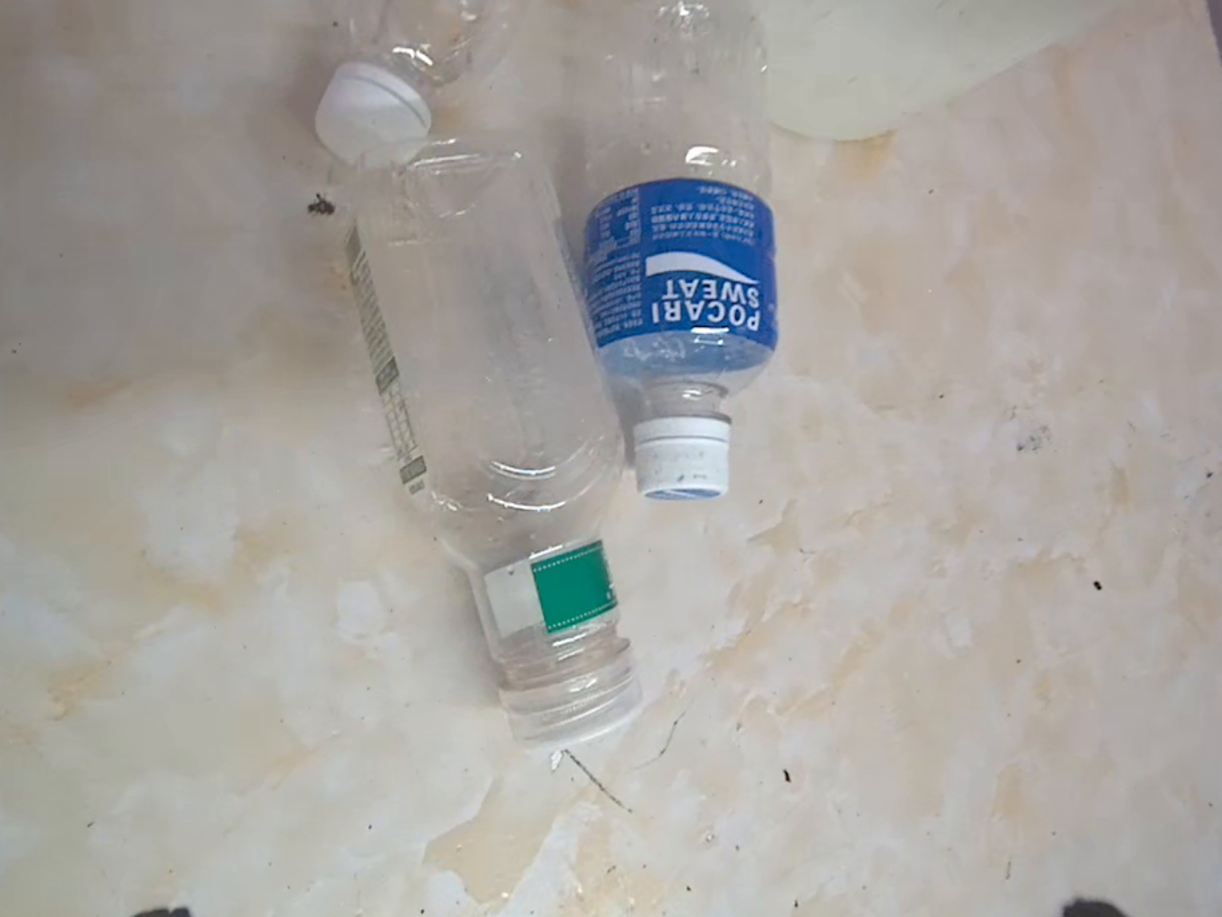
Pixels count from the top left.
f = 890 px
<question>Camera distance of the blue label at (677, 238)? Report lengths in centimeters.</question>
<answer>27.5 cm</answer>
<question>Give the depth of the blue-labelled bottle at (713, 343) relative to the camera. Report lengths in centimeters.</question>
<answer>27.6 cm</answer>
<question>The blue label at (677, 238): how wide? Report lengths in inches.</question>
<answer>2.3 in</answer>
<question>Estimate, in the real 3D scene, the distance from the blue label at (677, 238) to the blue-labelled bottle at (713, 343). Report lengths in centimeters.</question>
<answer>3.2 cm</answer>
